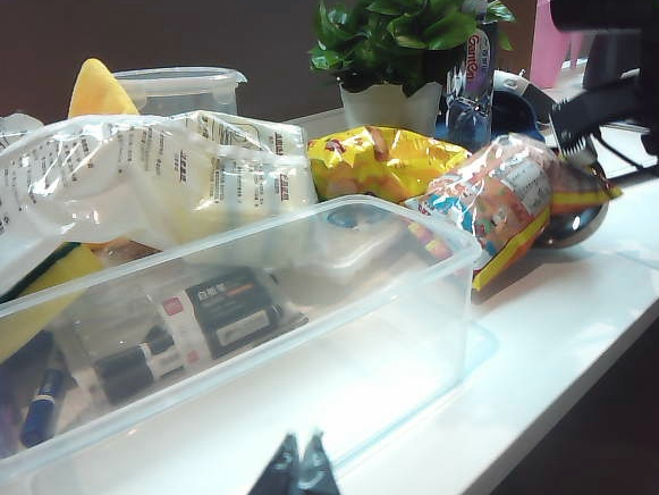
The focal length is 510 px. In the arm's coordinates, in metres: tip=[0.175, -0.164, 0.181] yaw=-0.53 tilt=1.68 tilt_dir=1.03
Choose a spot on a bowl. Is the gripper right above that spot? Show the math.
Bowl: at (574, 225)
Where the gripper would land: below the picture
Offset right in the picture ≈ 0.202 m
Offset up in the picture ≈ 0.377 m
Picture right, in the arm's axes = (cos(yaw), sin(yaw)) = (cos(-0.53), sin(-0.53)) = (0.863, -0.506)
Picture up, in the arm's axes = (-sin(yaw), cos(yaw)) = (0.506, 0.863)
Move = offset right × picture right + offset up × picture up = 0.202 × (0.863, -0.506) + 0.377 × (0.506, 0.863) = (0.365, 0.223) m
Target = tip + move = (0.175, -0.164) + (0.365, 0.223) = (0.540, 0.059) m
Length of the move = √(0.365² + 0.223²) = 0.428 m
Lined up (within 0.02 m)? 0.428 ≥ 0.02, so no
